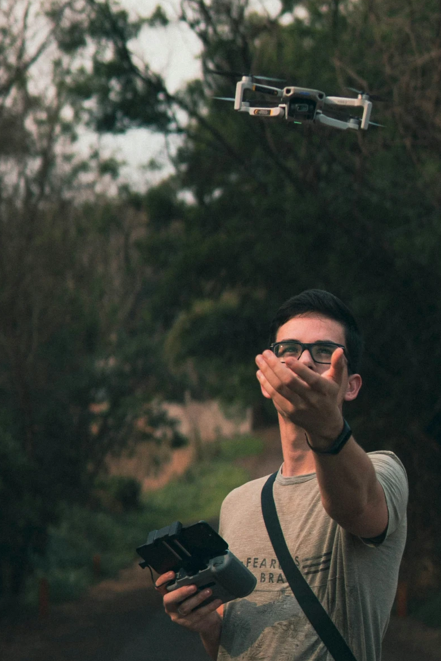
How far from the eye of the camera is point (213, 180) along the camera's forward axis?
19788mm

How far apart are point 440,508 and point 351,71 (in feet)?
31.1

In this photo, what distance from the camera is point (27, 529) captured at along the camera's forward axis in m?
21.4

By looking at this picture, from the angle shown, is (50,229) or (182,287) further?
(50,229)

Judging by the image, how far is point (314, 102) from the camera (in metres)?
5.40

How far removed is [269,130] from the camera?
16.2m

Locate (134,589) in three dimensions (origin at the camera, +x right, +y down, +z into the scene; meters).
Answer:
(-1.78, 5.38, 28.86)

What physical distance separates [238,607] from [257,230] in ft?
49.8

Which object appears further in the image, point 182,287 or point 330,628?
point 182,287

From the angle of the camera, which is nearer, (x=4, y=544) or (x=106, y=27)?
(x=106, y=27)

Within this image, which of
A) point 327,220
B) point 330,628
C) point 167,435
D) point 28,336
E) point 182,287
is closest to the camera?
point 330,628

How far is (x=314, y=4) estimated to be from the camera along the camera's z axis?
16.3 meters

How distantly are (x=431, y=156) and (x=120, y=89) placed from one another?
5.09 metres

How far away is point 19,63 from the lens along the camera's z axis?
2132 centimetres

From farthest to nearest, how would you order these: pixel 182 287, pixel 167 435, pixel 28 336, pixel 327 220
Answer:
pixel 167 435, pixel 28 336, pixel 182 287, pixel 327 220

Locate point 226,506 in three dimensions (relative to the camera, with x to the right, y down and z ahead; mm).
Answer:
(15, 443, 3485)

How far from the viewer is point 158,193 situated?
2106cm

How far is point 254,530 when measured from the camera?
3.24 metres

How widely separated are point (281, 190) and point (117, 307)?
1744 centimetres

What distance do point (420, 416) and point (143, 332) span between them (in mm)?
16622

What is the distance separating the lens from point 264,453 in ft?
182

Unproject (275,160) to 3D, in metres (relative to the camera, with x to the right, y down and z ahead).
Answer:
(0.65, -1.99, 16.19)

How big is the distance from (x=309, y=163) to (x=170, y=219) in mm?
5451
